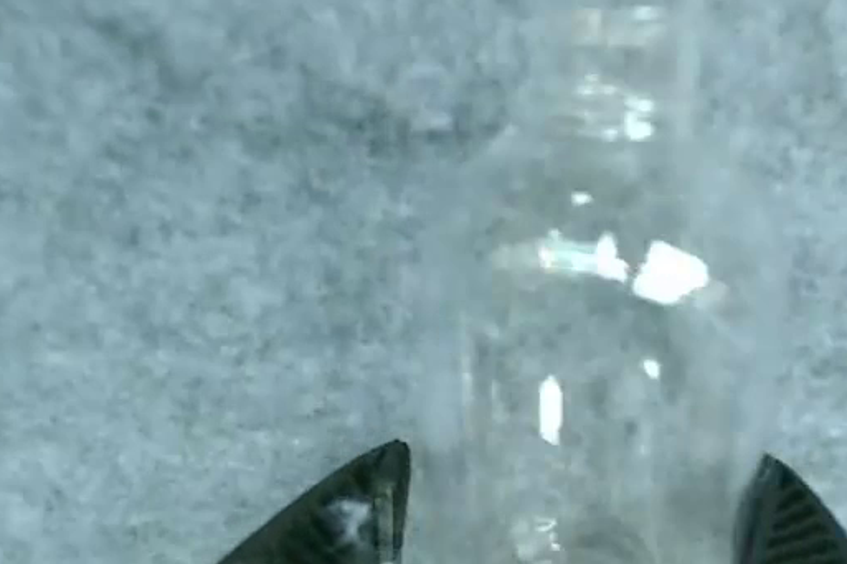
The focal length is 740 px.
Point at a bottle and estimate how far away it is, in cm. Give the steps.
Location: (603, 259)
Edge pixels: (425, 342), (771, 360)
Span in the image = √((771 - 425)² + (360 - 342)²) = 346 px
Actual span ≈ 5.2 cm
Depth = focal length × actual span / span in the image = 740 × 5.2 / 346 = 11.1 cm
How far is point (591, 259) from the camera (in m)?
0.10
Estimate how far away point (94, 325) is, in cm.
11.5
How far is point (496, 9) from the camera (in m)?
0.09
